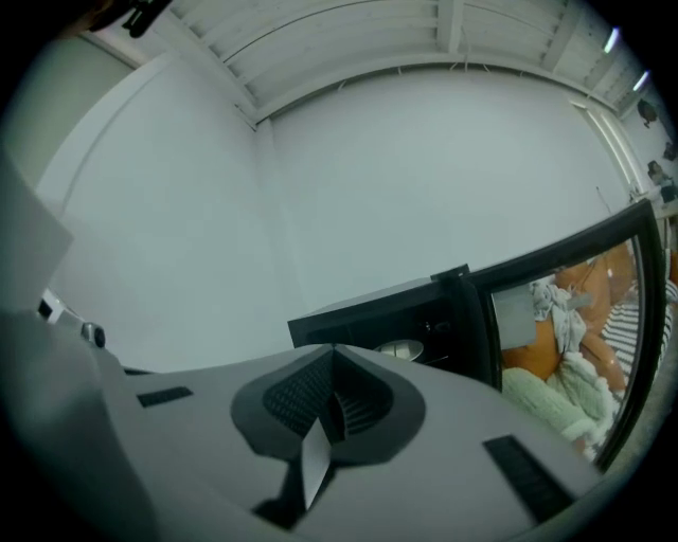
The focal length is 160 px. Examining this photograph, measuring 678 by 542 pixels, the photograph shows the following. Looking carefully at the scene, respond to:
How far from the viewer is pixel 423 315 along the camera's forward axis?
341 millimetres

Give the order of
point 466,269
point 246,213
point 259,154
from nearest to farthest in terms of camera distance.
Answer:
1. point 466,269
2. point 246,213
3. point 259,154

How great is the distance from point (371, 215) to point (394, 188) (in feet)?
0.649

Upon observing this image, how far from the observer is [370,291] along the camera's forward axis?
77.7 centimetres

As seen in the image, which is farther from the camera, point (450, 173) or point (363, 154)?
point (363, 154)

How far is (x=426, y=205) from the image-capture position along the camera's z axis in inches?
28.56

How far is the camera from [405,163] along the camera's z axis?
77.5 cm

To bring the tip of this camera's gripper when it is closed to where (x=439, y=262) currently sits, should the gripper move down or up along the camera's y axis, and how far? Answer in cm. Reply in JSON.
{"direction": "up", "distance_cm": 8.5}

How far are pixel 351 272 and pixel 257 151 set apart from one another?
4.178 feet

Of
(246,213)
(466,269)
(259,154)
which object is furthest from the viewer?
(259,154)

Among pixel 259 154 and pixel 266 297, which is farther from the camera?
pixel 259 154

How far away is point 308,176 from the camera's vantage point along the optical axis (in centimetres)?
94.3

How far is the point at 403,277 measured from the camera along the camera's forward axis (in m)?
0.736

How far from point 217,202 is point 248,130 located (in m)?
1.001

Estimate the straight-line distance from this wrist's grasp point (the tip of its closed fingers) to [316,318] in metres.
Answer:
0.235

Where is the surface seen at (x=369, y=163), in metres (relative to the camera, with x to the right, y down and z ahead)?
(0.178, -0.621, 0.837)

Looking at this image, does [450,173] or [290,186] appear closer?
[450,173]

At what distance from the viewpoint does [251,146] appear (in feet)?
3.409

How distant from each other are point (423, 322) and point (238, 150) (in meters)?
1.424

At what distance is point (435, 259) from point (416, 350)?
50.4 cm

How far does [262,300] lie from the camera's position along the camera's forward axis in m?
0.757

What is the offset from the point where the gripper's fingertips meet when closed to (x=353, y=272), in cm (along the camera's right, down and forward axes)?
(8.0, -3.3, 70.0)

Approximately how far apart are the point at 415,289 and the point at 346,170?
0.865 meters

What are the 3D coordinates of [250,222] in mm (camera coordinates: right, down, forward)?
(-513, -267, 843)

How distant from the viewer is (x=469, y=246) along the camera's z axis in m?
0.649

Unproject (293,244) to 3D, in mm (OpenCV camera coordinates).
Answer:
(-263, -145, 910)

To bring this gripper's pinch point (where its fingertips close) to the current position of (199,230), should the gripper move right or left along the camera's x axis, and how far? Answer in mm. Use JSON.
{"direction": "left", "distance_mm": 558}
